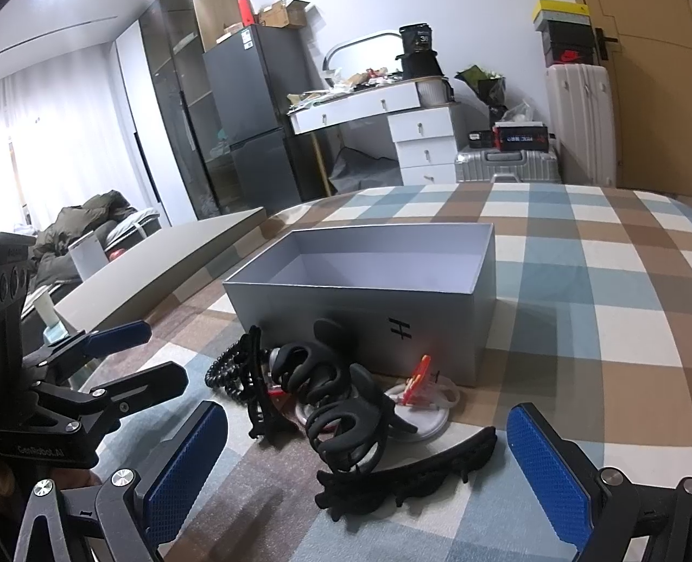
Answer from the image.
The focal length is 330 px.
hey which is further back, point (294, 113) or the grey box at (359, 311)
Point (294, 113)
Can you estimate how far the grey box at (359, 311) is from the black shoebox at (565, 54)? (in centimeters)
176.2 cm
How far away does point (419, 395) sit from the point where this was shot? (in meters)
0.170 m
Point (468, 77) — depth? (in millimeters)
1504 mm
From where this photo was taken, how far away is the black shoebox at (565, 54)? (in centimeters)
107.0 cm
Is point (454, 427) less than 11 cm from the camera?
No
